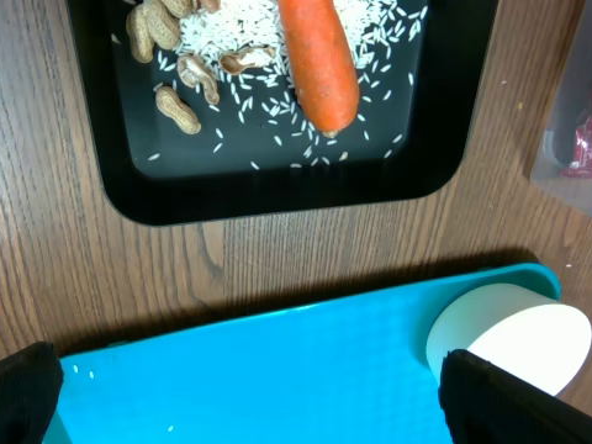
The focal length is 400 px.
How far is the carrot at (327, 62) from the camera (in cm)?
19.3
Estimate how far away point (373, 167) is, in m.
0.24
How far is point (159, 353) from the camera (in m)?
0.28
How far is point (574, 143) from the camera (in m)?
0.25
